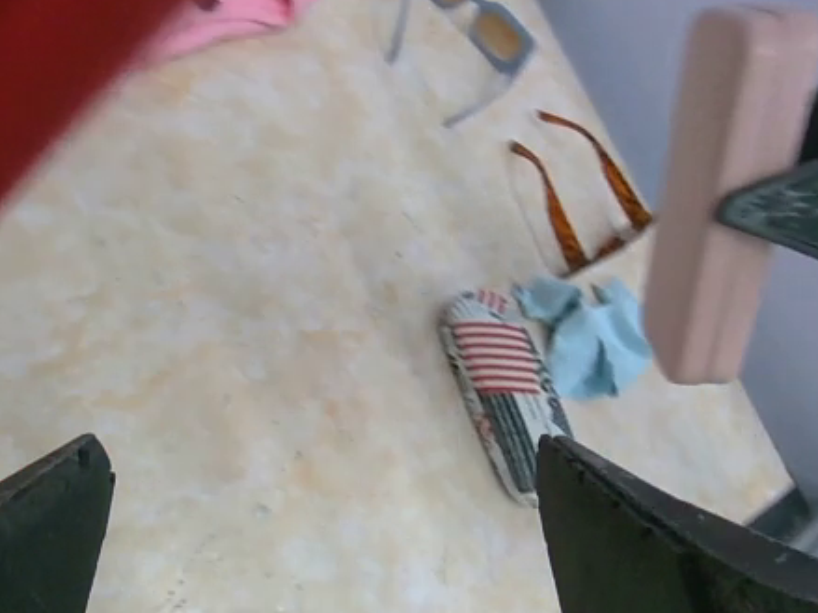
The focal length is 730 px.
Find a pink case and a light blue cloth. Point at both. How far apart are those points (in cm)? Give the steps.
Pink case: at (749, 66), depth ≈ 26.9 cm
Light blue cloth: at (600, 351), depth ≈ 60.9 cm
Difference across the image ≈ 12.7 cm
Depth difference = 60.9 − 26.9 = 34.0 cm
Distance = √(difference across the image² + depth difference²) = √(12.7² + 34.0²) = 36.3 cm
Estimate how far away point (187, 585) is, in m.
0.36
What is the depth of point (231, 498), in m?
0.39
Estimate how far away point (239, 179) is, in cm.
48.5
